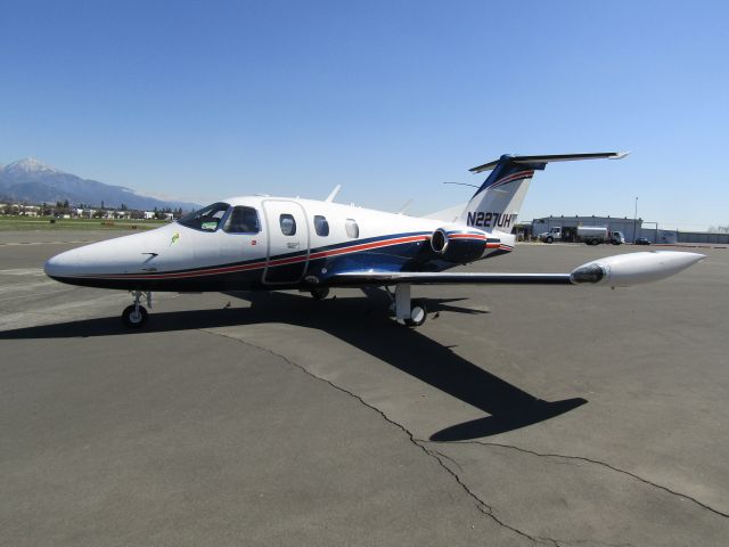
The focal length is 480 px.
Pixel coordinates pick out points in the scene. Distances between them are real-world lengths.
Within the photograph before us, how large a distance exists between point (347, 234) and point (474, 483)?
747cm

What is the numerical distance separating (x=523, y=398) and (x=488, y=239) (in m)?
8.07

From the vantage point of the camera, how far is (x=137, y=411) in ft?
16.6

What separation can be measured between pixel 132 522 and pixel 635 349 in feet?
26.8

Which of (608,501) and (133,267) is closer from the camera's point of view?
(608,501)

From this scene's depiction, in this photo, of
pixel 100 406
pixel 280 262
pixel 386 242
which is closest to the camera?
pixel 100 406

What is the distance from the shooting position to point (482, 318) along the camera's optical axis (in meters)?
11.1

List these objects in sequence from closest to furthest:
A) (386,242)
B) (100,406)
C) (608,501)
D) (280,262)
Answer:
1. (608,501)
2. (100,406)
3. (280,262)
4. (386,242)

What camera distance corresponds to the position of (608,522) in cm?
338

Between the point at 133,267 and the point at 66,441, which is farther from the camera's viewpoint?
the point at 133,267

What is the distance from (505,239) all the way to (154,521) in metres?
12.5

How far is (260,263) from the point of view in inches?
373

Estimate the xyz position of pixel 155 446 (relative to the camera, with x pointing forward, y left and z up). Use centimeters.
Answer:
(429, 185, -153)

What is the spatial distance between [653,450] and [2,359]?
26.4ft

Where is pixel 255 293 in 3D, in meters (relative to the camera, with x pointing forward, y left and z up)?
(13.55, 3.04, -0.56)

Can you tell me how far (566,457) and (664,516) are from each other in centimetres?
93

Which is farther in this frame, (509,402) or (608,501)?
(509,402)

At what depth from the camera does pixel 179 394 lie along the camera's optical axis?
219 inches

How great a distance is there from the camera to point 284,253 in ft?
31.9

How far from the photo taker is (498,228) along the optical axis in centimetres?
1432

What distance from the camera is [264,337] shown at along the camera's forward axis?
8.42m

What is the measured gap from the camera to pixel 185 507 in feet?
11.1

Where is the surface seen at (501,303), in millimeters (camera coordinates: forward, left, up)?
(13281, -3759, -827)
